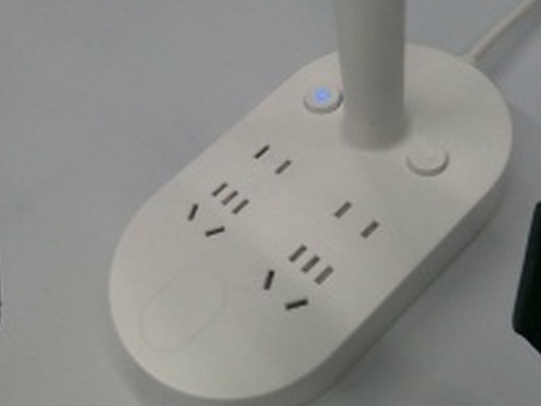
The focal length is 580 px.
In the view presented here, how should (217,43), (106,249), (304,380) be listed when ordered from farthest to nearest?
(217,43)
(106,249)
(304,380)

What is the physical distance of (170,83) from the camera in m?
0.316

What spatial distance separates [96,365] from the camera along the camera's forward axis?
236 millimetres

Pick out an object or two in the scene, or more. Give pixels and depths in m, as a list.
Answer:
- small blue-lit button (320,98): 0.247 m

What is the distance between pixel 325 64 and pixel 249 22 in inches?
3.51

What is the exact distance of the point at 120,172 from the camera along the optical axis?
0.288 m

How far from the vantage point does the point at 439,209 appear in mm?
214

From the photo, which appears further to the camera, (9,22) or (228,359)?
(9,22)

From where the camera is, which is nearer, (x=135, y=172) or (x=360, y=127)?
(x=360, y=127)

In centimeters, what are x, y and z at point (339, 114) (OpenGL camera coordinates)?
(2.8, 3.7, -24.3)

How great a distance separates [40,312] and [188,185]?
0.301 ft

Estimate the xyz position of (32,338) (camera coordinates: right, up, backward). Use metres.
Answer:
(-0.106, -0.061, -0.247)

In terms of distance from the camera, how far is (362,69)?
196 mm

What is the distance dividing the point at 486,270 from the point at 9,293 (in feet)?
0.683

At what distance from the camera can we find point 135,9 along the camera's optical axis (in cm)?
35.8

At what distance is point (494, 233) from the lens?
0.238m

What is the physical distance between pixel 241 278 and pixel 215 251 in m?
0.016

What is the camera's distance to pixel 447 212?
0.697ft
